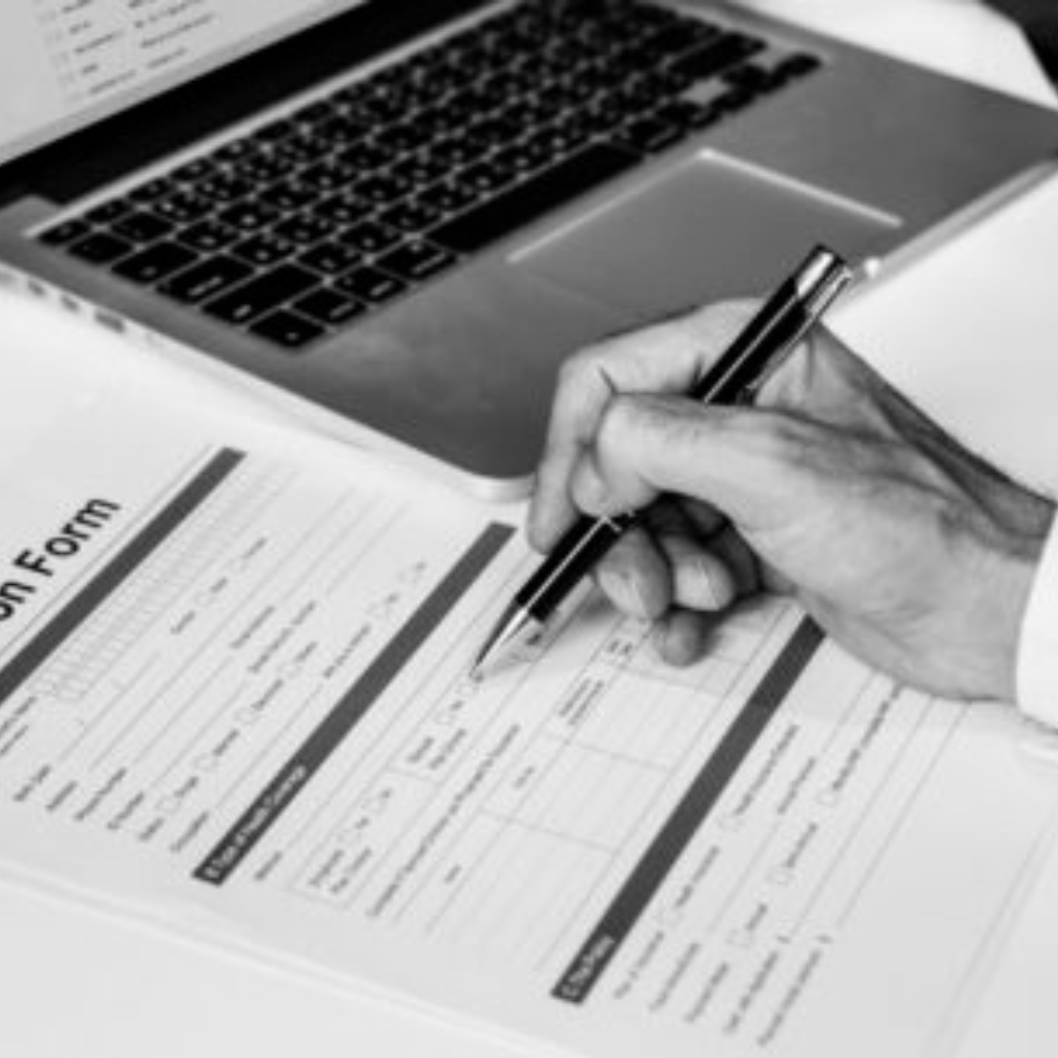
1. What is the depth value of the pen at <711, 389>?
99.7 cm
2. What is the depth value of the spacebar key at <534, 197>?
116.1 cm
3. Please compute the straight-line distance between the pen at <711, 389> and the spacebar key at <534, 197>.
17.9 cm
